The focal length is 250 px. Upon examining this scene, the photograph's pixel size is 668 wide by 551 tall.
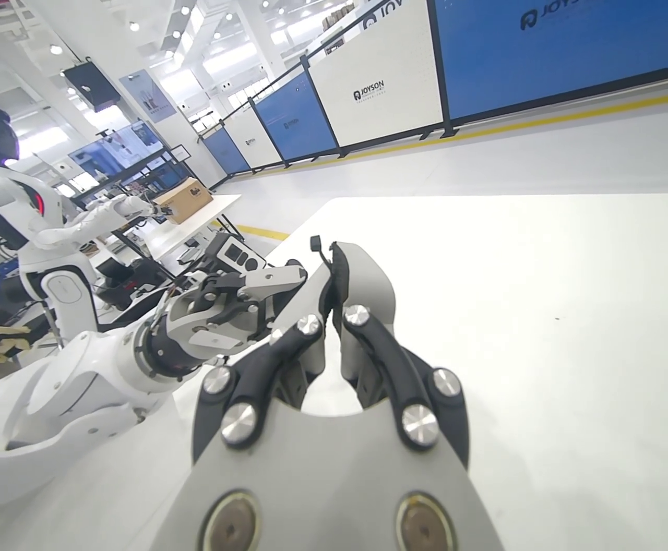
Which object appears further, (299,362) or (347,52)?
(347,52)

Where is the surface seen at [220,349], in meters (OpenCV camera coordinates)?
(-0.104, 0.075, 0.207)

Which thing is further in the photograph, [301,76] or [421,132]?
[301,76]

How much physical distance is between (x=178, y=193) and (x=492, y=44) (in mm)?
2474

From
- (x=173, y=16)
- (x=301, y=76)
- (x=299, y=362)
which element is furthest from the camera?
(x=173, y=16)

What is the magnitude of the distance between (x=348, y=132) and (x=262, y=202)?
4.631ft

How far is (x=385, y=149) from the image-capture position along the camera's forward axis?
260.6 cm

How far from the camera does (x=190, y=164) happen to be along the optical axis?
15.440 feet

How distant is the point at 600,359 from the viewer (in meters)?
0.208

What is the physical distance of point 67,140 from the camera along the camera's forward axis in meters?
3.560

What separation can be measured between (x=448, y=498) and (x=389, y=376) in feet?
0.088

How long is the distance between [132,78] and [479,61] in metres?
4.814

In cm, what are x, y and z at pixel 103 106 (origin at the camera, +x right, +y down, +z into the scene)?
(-351.4, -235.8, 342.2)

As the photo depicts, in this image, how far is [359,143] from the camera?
2955mm

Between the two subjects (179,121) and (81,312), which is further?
(179,121)

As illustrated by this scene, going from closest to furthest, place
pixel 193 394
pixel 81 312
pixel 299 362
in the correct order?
pixel 299 362 → pixel 193 394 → pixel 81 312

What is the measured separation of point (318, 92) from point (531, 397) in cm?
342.8

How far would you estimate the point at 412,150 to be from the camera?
7.630 ft

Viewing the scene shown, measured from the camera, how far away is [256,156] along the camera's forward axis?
168.74 inches

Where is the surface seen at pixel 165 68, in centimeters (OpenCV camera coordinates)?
(-321.8, -364.9, 429.4)

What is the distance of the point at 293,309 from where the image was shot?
0.297 feet

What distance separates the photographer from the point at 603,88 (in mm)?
1530

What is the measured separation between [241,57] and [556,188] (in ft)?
18.765
